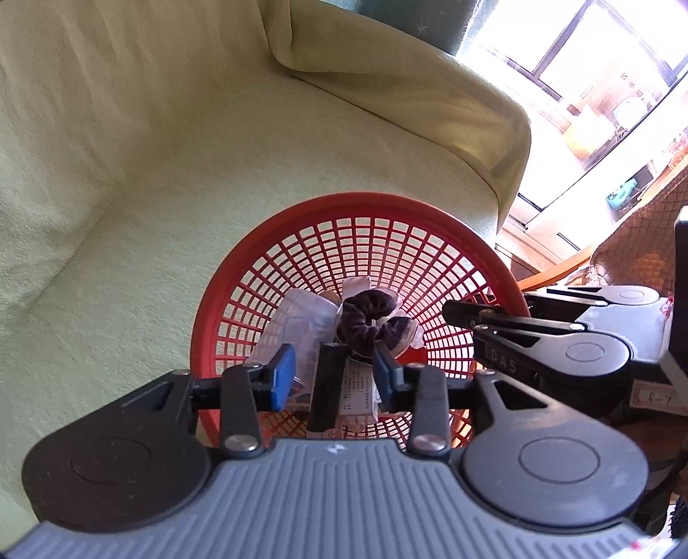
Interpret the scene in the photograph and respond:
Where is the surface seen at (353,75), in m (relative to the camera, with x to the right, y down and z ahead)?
(0.013, -0.384, 0.498)

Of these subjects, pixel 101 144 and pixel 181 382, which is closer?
pixel 181 382

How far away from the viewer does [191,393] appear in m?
0.088

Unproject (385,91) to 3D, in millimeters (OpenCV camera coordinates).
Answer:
(71, -351, 503)

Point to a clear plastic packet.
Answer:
(297, 326)

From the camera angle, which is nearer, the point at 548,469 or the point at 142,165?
the point at 548,469

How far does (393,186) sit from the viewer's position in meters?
0.476

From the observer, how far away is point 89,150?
0.261 m

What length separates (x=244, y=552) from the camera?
35 millimetres

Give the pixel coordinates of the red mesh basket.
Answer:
[300, 219]

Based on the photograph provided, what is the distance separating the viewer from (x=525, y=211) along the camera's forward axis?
1.030 m

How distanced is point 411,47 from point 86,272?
593 mm

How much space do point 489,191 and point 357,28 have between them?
1.255ft

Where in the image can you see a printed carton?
[356, 387]

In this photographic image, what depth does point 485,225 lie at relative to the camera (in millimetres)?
507

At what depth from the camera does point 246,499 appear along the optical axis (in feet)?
0.151

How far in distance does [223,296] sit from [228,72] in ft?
1.430

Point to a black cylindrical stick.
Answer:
(327, 387)

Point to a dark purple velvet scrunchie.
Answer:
(366, 320)

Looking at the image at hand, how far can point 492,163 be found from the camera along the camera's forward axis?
0.523 metres

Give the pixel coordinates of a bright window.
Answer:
[602,51]

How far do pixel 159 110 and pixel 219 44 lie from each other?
5.60 inches
